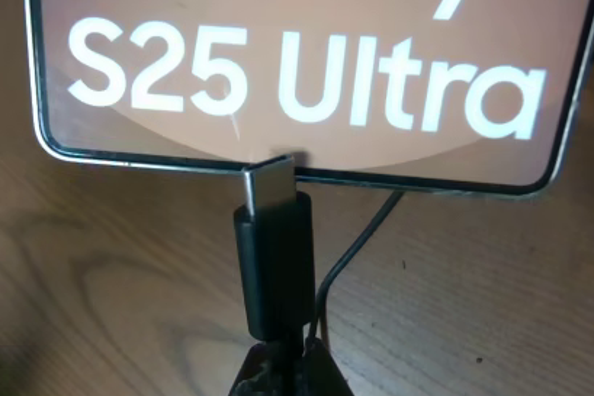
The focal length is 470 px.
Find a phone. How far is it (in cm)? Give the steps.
Location: (387, 64)
Endpoints: (31, 72), (584, 72)
Size in pixels = 584 - 31 = 553 px
True size ≈ 7.6 cm
Depth = focal length × true size / size in pixels = 470 × 7.6 / 553 = 6.5 cm
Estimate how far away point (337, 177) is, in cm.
6.9
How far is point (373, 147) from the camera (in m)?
0.067
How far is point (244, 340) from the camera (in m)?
0.312
